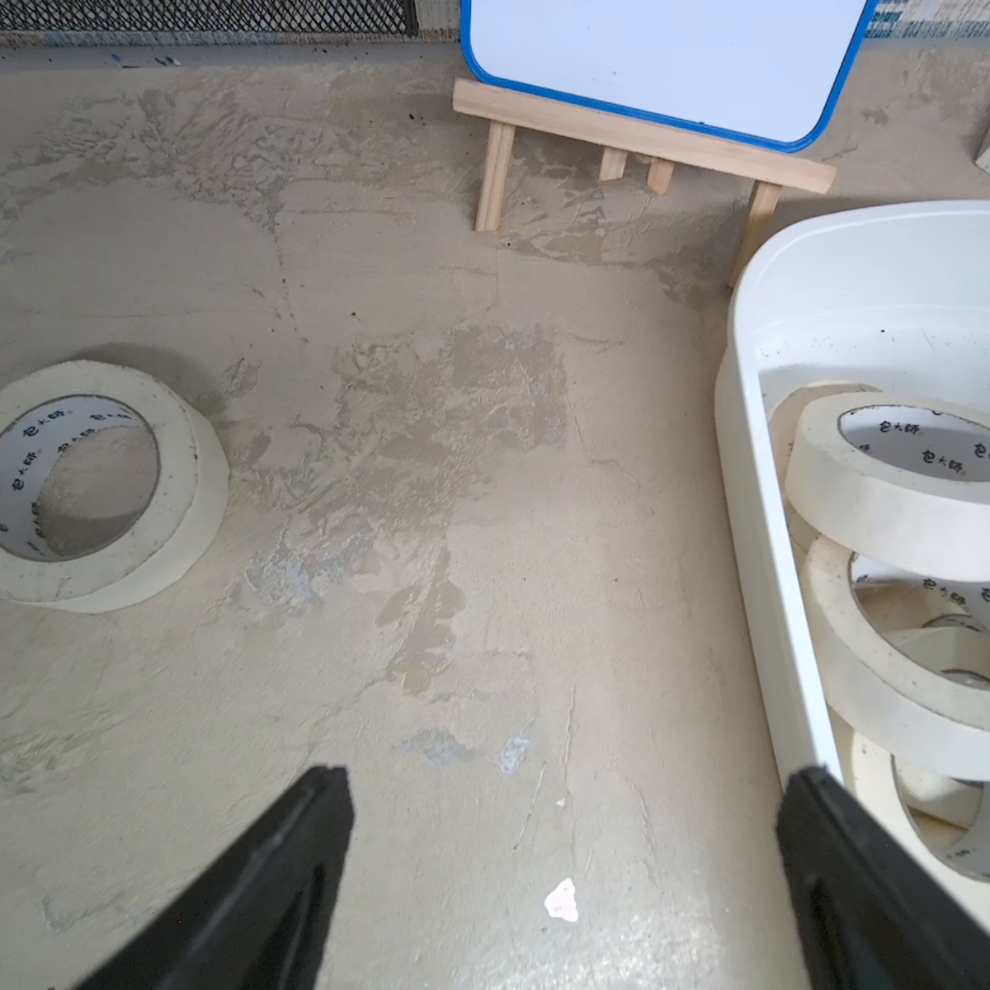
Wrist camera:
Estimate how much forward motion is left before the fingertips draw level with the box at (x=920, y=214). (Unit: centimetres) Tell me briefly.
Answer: The box at (x=920, y=214) is 27.0cm ahead.
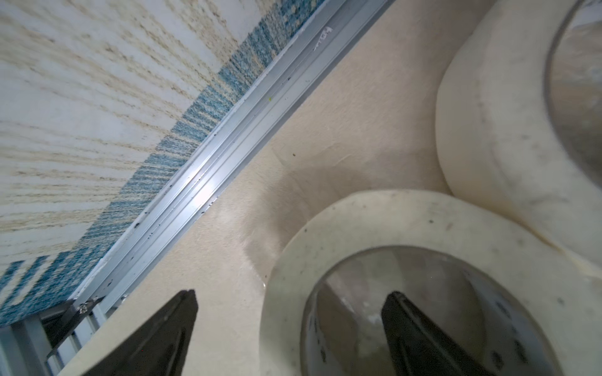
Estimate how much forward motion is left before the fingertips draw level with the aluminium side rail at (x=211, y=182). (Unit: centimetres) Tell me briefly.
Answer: The aluminium side rail at (x=211, y=182) is 10.9cm ahead.
